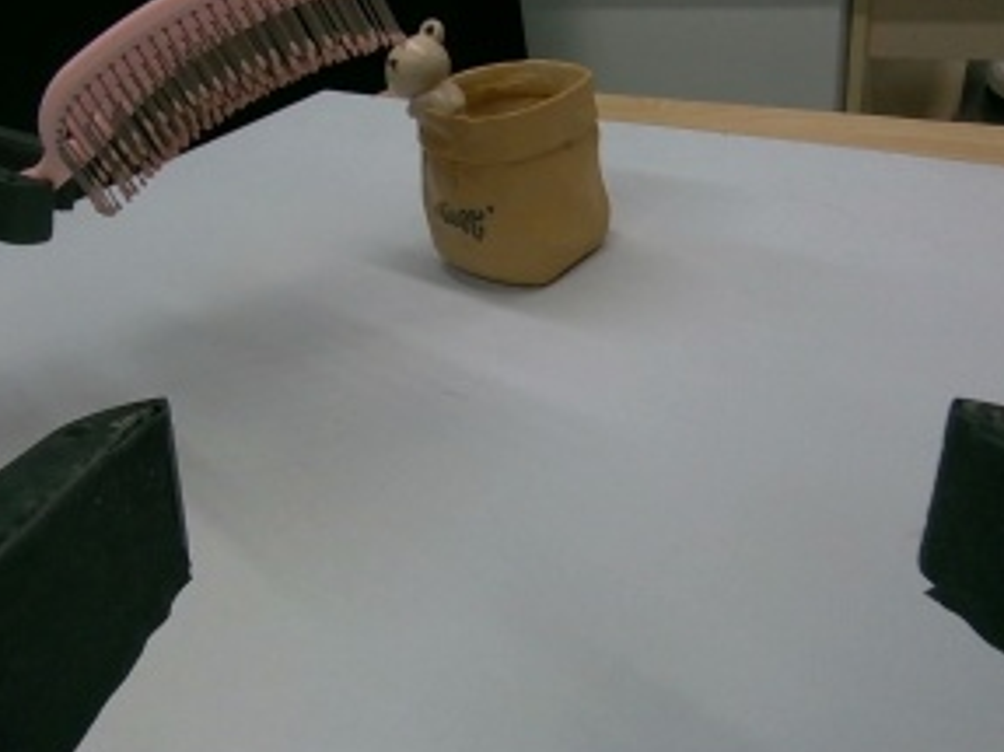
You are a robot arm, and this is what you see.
> Which way should the pink hairbrush be pushed to move it toward the nearest side edge of the photo, left or right?
Left
> Within the frame, could more equal-width items be lined up side by side to the left of the pink hairbrush than to its right?
No
